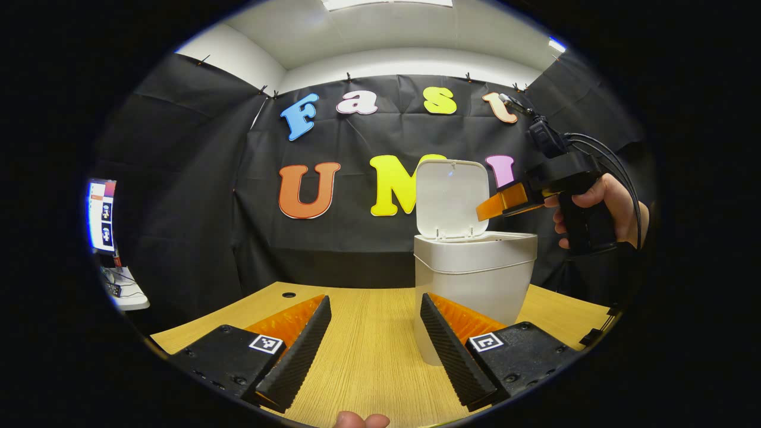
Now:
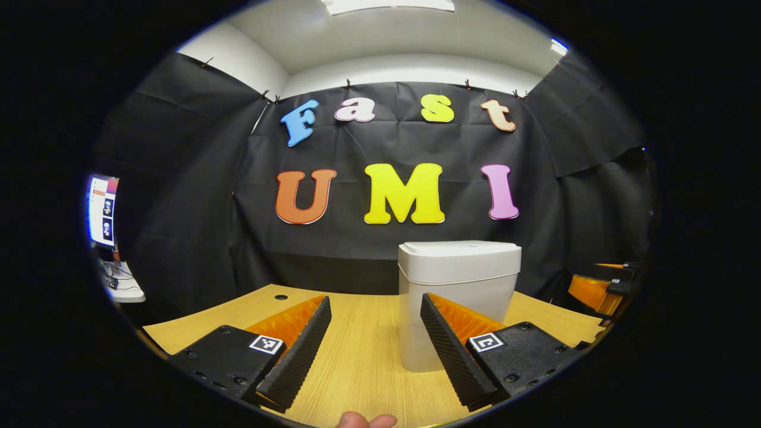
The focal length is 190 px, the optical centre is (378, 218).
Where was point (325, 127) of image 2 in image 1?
[327, 120]
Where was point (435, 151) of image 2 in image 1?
[439, 143]
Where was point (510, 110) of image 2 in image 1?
[512, 103]
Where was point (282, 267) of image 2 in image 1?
[288, 263]
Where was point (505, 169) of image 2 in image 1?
[509, 159]
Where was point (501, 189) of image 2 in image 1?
[506, 179]
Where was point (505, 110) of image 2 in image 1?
[506, 103]
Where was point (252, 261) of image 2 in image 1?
[257, 259]
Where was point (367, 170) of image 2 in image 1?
[372, 162]
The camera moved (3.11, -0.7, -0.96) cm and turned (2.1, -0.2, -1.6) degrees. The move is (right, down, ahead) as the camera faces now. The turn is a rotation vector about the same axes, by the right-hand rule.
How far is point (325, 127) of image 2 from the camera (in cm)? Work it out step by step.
Same point in image 1: (327, 120)
Lens distortion: too large to triangulate
Depth by eye ≈ 85.0 cm
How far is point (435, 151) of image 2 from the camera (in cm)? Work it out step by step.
Same point in image 1: (439, 143)
Lens distortion: too large to triangulate
Depth by eye ≈ 80.7 cm
